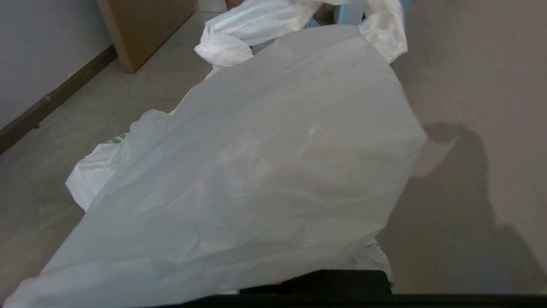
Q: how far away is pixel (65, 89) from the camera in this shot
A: 1293 mm.
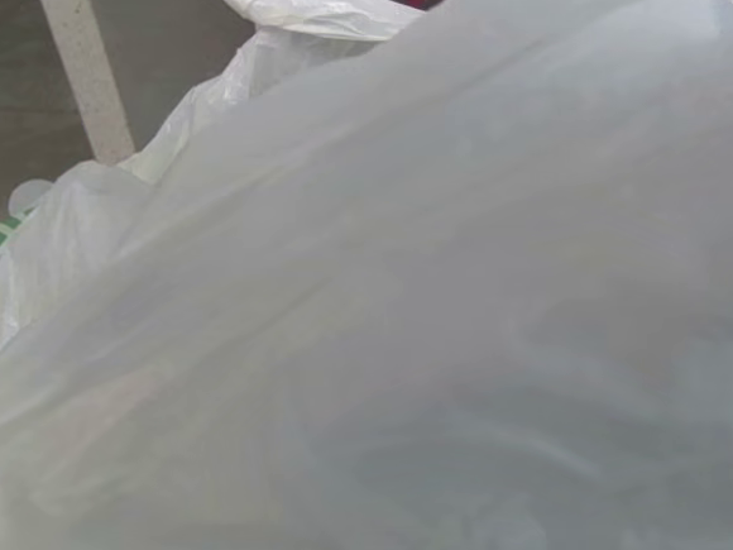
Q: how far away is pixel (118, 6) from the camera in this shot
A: 738 mm.
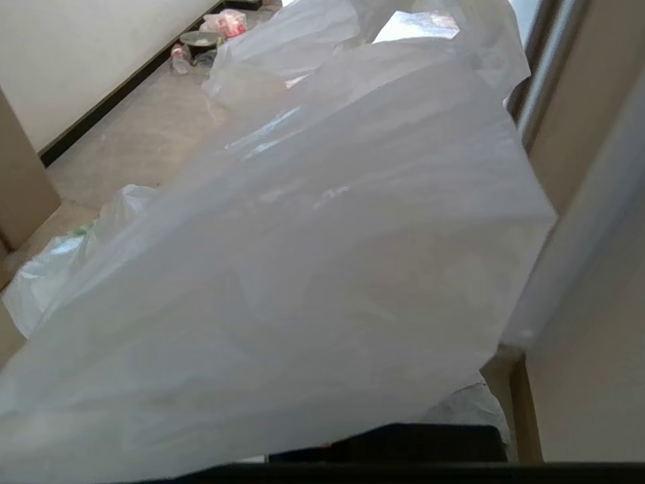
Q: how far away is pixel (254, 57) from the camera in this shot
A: 167 mm.
